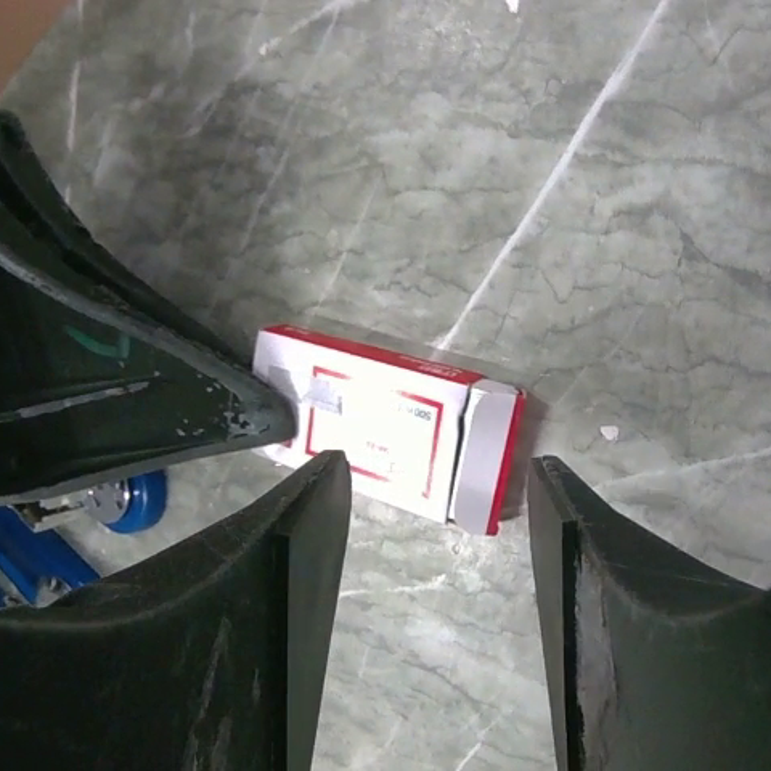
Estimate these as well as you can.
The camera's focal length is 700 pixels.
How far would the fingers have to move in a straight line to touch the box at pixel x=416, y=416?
0.036 m.

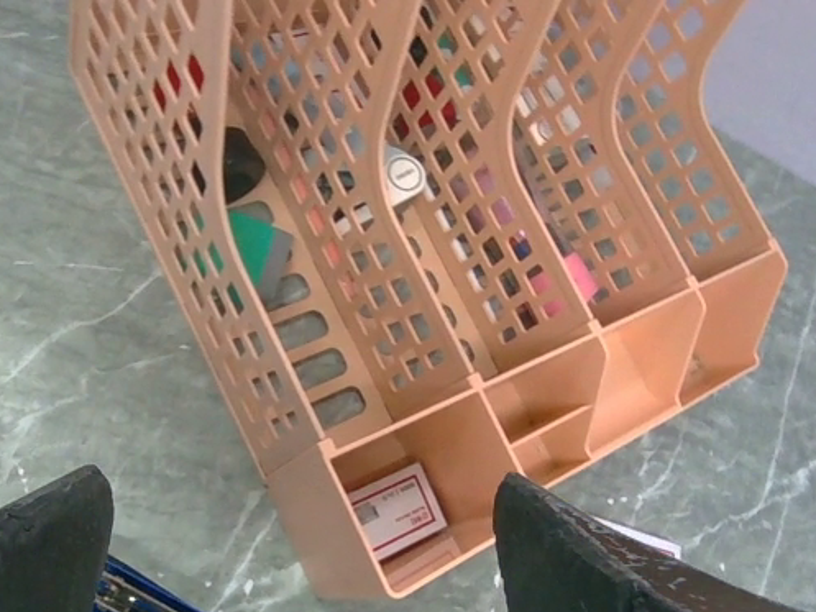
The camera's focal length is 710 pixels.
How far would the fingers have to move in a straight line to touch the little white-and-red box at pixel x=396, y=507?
0.225 m.

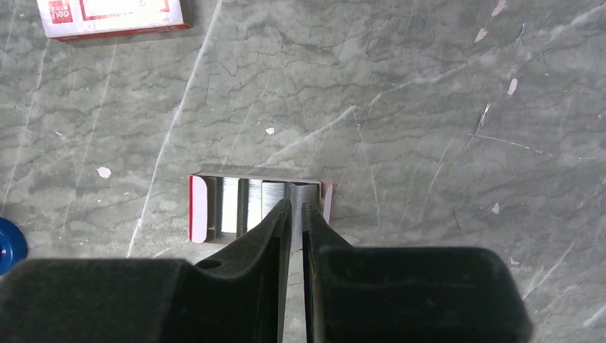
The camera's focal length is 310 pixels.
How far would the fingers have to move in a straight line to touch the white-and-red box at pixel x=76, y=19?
0.140 m.

